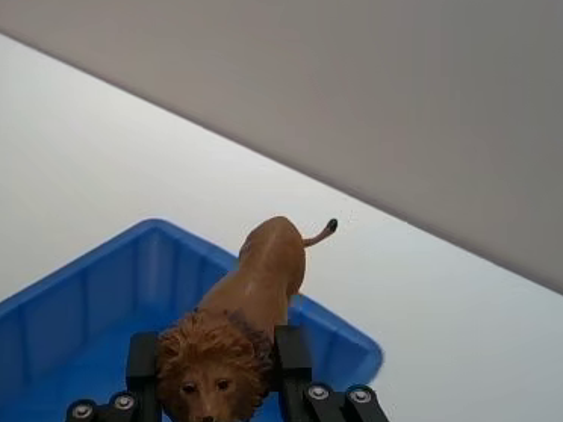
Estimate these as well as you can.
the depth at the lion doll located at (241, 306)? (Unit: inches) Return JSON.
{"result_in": 6.8}

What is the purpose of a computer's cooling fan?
A cooling fan moves air through the computer to carry heat away from its components.

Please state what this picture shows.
The picture shows a brown toy lion held between the black fingers of a gripper, above a blue plastic container.

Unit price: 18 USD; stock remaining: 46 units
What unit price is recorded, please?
The recorded unit price is 18 USD.

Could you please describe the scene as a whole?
A toy lion with a shaggy mane is held between two black gripper fingers, facing the camera. A blue plastic container lies beneath it on a plain white surface. A plain greyish area fills the upper part of the view.

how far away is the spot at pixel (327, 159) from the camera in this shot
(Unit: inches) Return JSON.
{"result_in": 24.4}

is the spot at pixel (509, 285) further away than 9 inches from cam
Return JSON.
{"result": true}

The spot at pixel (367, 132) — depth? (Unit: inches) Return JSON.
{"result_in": 22.9}

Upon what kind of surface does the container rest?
It rests on a plain, white, smooth surface.

